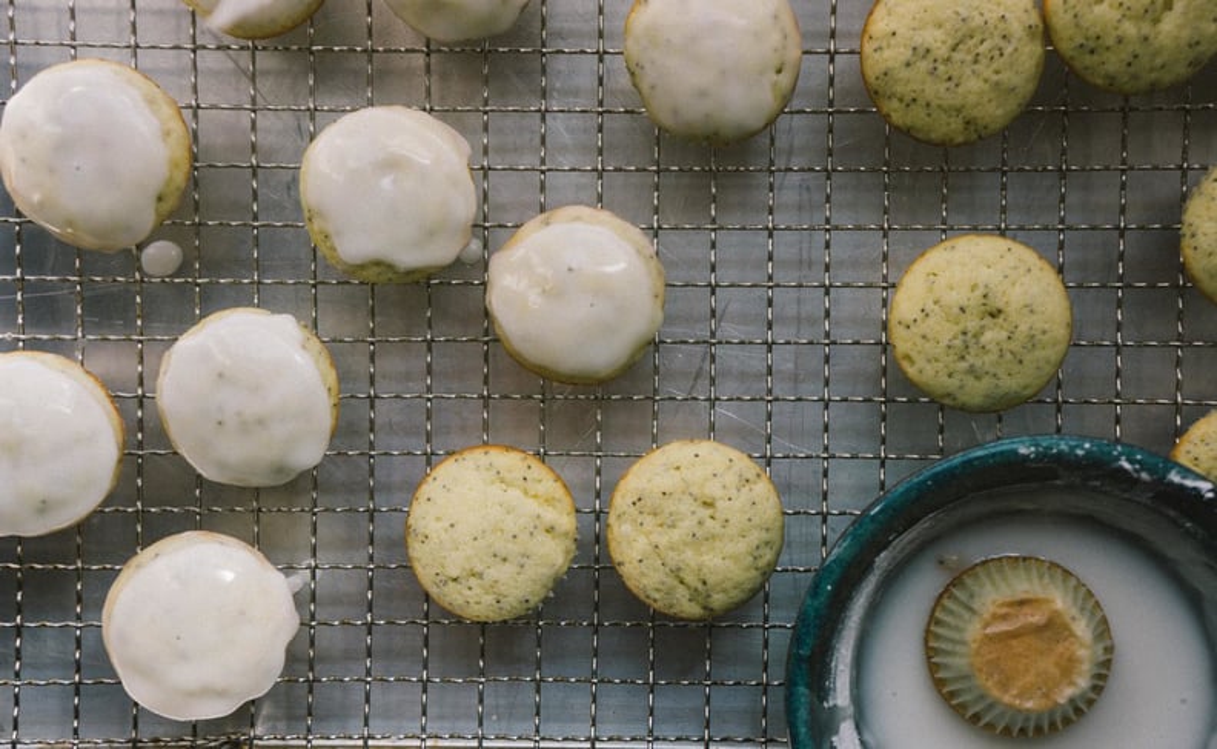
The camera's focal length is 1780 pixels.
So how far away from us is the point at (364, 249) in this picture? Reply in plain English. It's about 0.438 m away.
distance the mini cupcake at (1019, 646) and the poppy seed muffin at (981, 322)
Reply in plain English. Best guess: 0.078 m.
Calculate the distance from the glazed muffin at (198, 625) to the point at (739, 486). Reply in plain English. Close to 0.137 m.
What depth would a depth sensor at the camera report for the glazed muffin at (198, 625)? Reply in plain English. 0.437 m.
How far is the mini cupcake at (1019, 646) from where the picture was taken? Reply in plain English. The mini cupcake at (1019, 646) sits about 0.420 m away.
